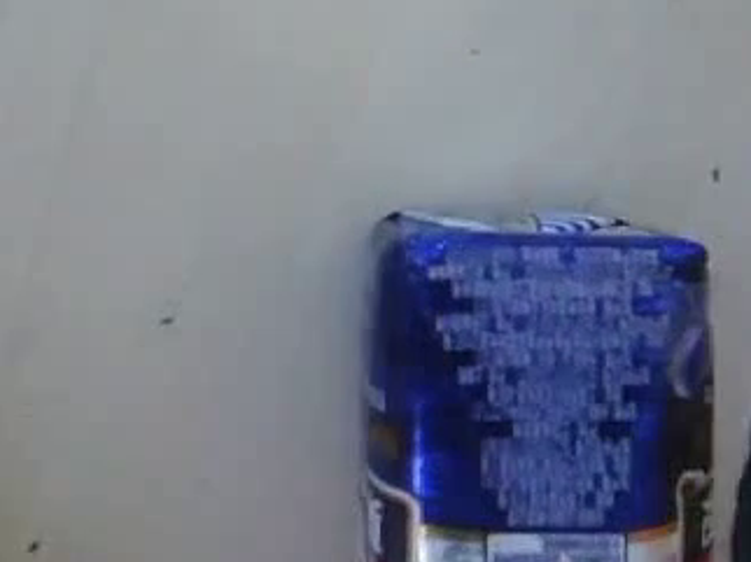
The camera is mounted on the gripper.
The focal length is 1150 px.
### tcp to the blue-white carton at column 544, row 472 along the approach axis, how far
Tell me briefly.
Around 1.6 cm forward.

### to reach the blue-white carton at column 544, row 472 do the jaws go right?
Yes

